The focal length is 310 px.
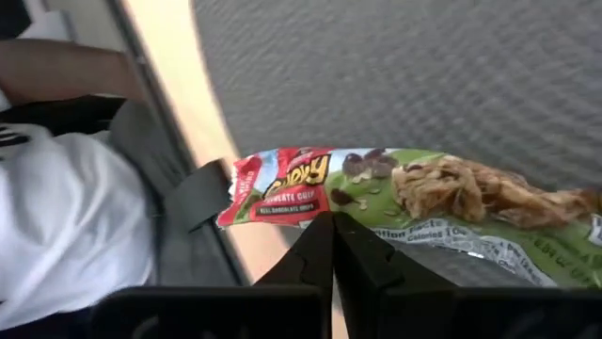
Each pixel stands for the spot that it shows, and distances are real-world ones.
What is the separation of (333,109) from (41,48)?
1.718 ft

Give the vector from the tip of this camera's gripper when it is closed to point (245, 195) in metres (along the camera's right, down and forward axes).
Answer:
(-0.033, -0.009, 0.009)

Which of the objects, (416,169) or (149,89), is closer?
(416,169)

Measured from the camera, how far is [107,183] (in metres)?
0.490

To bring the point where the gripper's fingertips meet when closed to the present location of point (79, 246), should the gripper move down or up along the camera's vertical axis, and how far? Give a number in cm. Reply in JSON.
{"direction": "down", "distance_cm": 8.9}

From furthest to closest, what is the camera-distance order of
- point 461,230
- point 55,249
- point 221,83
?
point 55,249 → point 221,83 → point 461,230

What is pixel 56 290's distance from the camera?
16.76 inches

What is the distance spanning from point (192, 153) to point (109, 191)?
1.348 ft

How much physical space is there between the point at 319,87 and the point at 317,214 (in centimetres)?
4.7

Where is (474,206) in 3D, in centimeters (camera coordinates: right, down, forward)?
(4.7, 1.0, 8.3)

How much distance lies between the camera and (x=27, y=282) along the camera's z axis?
15.65 inches

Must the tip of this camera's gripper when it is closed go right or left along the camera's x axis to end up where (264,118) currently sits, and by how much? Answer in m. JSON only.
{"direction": "left", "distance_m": 0.027}

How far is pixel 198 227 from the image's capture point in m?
0.163

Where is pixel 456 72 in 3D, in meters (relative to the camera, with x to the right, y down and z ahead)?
(0.046, -0.030, 0.090)

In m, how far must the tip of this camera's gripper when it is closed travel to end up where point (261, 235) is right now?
0.051

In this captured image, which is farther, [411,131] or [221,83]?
[221,83]

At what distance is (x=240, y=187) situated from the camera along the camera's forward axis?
0.120 metres

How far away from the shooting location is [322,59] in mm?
112

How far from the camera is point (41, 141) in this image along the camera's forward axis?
460 millimetres

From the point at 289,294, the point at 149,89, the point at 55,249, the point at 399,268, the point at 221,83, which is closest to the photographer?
the point at 289,294

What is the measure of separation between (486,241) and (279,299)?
2.88 inches

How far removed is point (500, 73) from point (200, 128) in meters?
0.130

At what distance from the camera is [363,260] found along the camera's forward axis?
0.070 m

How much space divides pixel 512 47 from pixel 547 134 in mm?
25

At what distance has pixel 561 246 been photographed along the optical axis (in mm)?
75

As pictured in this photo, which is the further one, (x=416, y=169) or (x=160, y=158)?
(x=160, y=158)

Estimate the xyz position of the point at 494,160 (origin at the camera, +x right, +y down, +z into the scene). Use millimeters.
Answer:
(56, -3, 89)
